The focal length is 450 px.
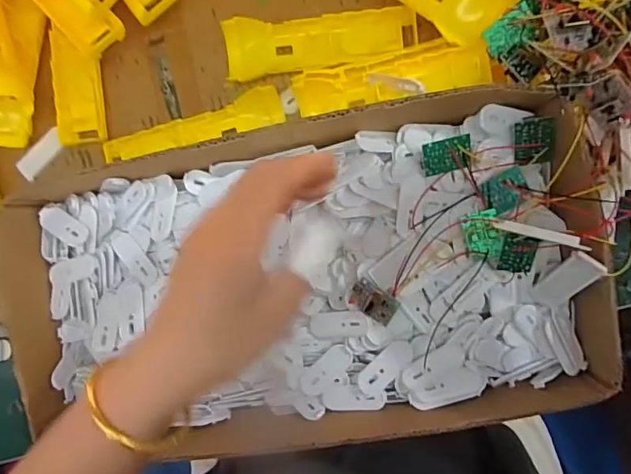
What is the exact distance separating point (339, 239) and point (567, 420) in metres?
1.098

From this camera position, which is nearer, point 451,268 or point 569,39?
point 569,39

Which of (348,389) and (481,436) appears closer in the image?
(348,389)

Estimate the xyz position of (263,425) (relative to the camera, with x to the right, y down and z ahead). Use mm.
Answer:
(-41, 148, 354)

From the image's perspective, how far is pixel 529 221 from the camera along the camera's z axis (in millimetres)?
346

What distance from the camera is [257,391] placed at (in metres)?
0.375

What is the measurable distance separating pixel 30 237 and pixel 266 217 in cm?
26.2

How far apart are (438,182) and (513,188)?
5.4 cm

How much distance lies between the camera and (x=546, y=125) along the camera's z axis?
31.8 centimetres

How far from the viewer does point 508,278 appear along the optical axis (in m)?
0.348

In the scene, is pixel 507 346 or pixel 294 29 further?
pixel 294 29

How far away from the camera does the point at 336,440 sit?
328 millimetres

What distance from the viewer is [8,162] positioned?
1.396 feet

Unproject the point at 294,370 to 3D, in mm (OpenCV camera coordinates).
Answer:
(-17, 107, 364)

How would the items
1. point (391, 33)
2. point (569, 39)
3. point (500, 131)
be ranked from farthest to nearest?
point (391, 33) → point (500, 131) → point (569, 39)

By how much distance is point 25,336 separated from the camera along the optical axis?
353mm

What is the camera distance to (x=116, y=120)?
0.421 meters

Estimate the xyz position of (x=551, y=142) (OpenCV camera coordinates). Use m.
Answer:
(0.167, -0.067, 0.322)

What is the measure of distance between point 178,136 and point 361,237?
19.0 centimetres

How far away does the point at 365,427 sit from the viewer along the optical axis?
1.092 feet

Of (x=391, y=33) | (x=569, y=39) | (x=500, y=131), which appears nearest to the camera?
(x=569, y=39)

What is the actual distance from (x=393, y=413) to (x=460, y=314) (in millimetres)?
91

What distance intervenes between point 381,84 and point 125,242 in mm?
245
